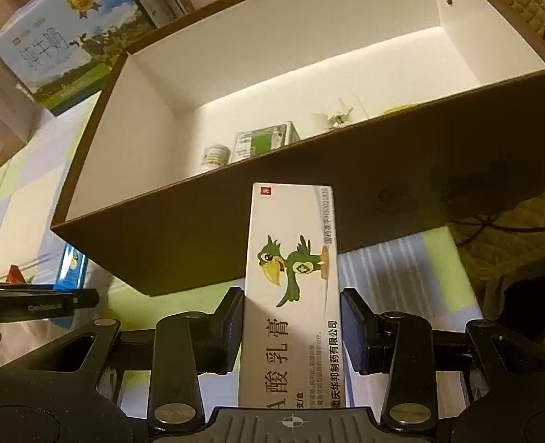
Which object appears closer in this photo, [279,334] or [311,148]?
[279,334]

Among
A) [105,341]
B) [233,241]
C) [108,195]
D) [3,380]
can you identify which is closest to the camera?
[3,380]

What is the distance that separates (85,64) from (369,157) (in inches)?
22.78

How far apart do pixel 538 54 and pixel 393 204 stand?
0.130 meters

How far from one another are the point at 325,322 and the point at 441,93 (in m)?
0.286

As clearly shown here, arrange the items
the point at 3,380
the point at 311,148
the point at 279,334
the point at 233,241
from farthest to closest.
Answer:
the point at 233,241, the point at 311,148, the point at 279,334, the point at 3,380

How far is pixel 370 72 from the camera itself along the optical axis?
38.2 cm

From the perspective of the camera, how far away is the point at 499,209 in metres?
0.254

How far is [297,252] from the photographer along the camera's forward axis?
142 millimetres

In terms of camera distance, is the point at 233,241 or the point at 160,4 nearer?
the point at 233,241

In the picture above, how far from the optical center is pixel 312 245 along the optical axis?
0.143 metres

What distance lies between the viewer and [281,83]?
0.428m

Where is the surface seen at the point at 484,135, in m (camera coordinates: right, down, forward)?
(0.114, -0.046, 0.192)

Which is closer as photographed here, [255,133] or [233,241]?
[233,241]

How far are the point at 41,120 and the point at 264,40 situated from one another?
1.812 feet

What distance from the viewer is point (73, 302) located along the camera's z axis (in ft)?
1.001

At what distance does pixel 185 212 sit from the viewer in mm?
241

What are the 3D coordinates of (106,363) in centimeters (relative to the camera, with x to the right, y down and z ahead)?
(-3.5, 3.0, 7.6)

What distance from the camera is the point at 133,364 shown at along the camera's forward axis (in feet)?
0.283

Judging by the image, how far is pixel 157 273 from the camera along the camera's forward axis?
0.307m

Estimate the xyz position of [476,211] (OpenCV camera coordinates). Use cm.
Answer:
(14.2, -0.6, 25.4)

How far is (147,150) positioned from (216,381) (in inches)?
9.64

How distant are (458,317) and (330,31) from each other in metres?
0.312
